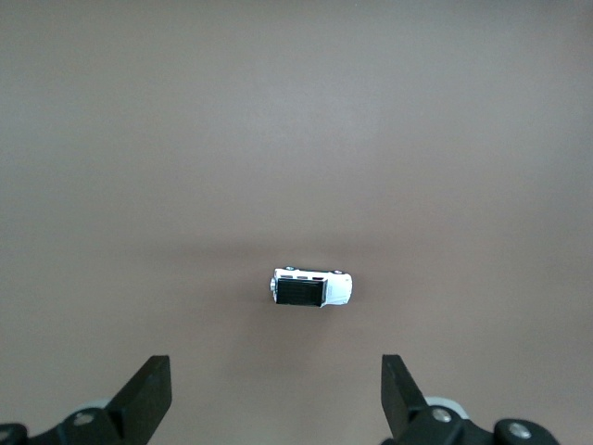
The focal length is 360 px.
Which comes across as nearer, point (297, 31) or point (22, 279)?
point (297, 31)

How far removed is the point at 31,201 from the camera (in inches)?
22.36

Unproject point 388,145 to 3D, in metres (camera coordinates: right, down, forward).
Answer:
(0.142, -0.129, 0.569)

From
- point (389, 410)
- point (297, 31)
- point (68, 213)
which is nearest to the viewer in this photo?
point (389, 410)

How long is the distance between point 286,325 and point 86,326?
33.9 cm

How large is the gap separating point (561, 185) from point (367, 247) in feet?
1.10

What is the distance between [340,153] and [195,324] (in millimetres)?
372

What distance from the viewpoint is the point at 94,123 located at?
1.811 feet

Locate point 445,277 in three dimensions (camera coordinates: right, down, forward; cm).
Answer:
(24.7, 8.7, 60.6)

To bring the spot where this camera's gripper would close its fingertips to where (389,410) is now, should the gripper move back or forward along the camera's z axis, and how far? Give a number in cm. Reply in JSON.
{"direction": "back", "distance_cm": 2.3}

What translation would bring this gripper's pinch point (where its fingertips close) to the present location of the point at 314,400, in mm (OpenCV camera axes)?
(37, 246, 472)

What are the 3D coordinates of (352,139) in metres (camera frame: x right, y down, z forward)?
(0.084, -0.137, 0.566)

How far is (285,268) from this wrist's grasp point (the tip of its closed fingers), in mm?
429

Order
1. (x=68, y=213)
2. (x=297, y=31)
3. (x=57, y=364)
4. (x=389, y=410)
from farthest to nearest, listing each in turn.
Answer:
(x=57, y=364)
(x=68, y=213)
(x=297, y=31)
(x=389, y=410)

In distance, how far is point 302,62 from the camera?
0.55 metres

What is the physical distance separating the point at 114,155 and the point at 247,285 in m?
0.29

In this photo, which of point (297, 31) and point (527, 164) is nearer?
point (297, 31)

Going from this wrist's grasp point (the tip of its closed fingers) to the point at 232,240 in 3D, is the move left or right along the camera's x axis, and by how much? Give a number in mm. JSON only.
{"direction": "left", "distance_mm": 99}

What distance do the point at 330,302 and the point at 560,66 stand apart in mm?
516

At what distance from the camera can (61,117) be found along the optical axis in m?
0.55

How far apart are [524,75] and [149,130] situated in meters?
0.59

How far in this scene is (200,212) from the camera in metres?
0.58

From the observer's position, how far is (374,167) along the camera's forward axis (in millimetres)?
574

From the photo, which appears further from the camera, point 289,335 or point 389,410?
point 289,335

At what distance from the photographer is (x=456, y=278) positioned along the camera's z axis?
1.992 ft

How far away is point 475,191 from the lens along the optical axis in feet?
1.92

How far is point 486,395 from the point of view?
643 mm
